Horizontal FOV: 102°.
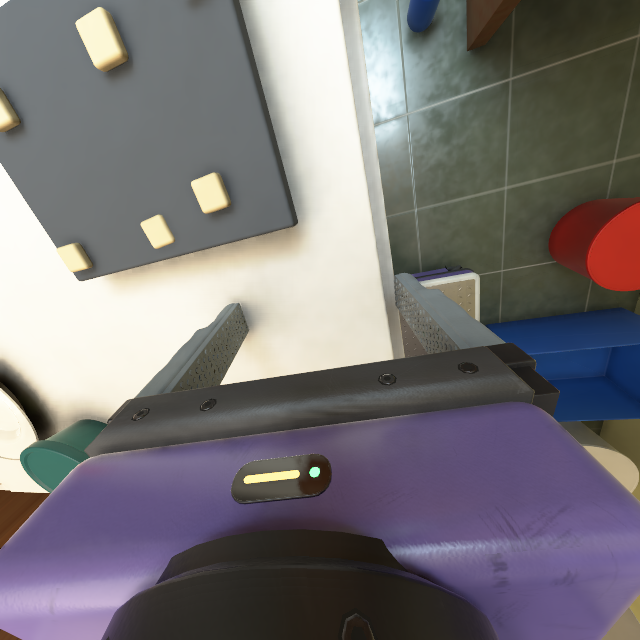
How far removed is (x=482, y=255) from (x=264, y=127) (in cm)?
110.7

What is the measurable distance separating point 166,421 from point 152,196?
0.422 ft

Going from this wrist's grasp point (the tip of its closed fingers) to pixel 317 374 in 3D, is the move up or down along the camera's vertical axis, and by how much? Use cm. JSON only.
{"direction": "down", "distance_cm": 2.8}

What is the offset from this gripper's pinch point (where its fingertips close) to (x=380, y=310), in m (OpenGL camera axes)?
(0.042, -0.005, 0.015)

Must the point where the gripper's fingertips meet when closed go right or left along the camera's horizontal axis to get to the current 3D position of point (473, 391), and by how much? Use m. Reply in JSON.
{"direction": "right", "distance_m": 0.037}

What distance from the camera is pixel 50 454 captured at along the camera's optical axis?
0.25 metres

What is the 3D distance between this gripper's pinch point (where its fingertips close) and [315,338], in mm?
26

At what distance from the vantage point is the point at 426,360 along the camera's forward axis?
0.07m

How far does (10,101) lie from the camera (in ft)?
0.43

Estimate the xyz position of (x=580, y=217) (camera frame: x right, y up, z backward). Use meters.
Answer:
(0.833, 0.328, -0.815)

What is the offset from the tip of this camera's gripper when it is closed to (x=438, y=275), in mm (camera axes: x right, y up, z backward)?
(429, 149, -734)

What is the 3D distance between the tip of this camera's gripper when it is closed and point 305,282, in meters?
0.02

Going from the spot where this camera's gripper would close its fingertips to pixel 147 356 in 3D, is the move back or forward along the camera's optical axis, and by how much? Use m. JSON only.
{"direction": "forward", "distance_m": 0.042}

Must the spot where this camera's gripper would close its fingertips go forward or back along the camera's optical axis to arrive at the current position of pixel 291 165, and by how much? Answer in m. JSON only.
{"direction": "back", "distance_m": 0.044}

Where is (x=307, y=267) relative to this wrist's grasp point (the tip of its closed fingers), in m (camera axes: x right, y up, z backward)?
(-0.006, 0.023, 0.020)

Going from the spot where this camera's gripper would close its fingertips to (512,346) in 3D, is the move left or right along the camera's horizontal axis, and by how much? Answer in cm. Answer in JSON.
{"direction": "right", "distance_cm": 6.5}

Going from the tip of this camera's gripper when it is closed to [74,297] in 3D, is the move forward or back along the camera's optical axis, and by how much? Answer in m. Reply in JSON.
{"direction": "forward", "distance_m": 0.025}

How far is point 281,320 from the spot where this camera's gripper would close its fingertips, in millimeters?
29

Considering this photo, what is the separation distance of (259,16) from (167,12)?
0.04 meters

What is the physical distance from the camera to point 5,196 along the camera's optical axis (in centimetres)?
17.9
